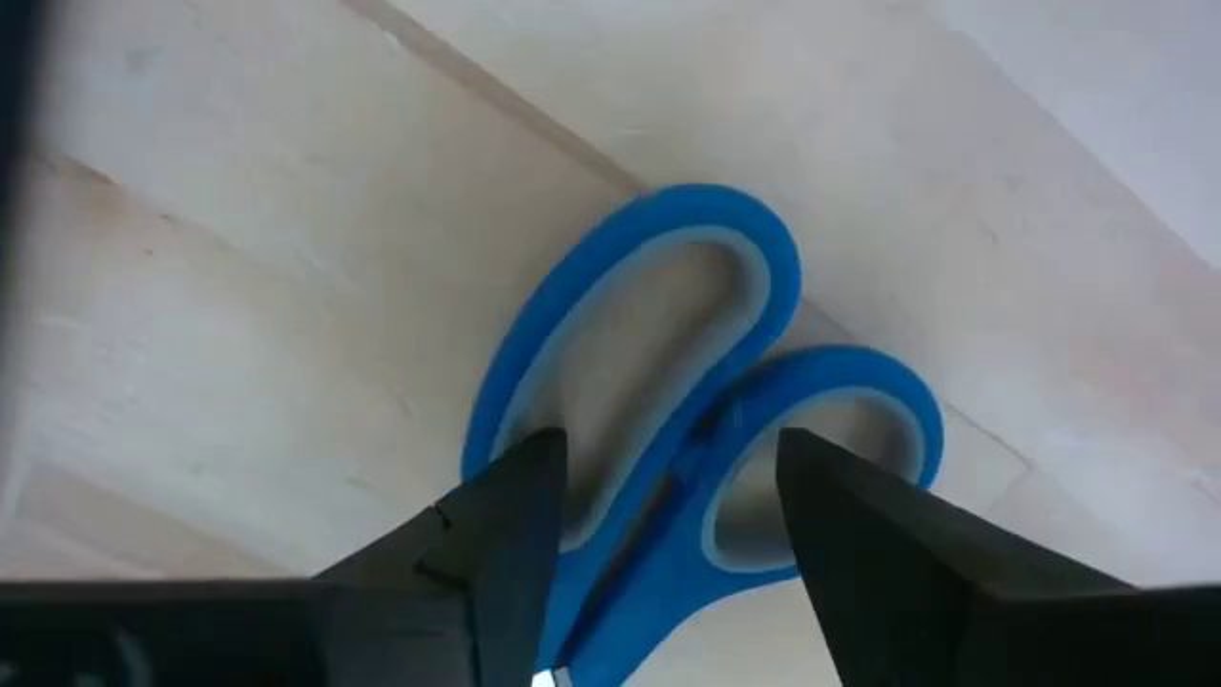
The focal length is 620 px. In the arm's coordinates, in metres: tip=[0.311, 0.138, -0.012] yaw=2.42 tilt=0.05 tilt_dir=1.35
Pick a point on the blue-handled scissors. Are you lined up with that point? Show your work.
Blue-handled scissors: at (668, 439)
Going straight down, the gripper lands at: (670, 452)
Offset right in the image ≈ -0.001 m
Offset up in the image ≈ 0.004 m
Image right, in the arm's axes = (cos(yaw), sin(yaw)) = (cos(2.42), sin(2.42)) = (-0.751, 0.661)
Image up, in the arm's axes = (-sin(yaw), cos(yaw)) = (-0.661, -0.751)
Move = offset right × image right + offset up × image up = -0.001 × (-0.751, 0.661) + 0.004 × (-0.661, -0.751) = (-0.002, -0.004) m
New position = tip + move = (0.311, 0.138) + (-0.002, -0.004) = (0.309, 0.134) m
Length of the move = √((-0.002)² + (-0.004)²) = 0.004 m
Lined up (within 0.02 m)? 0.004 < 0.02, so yes
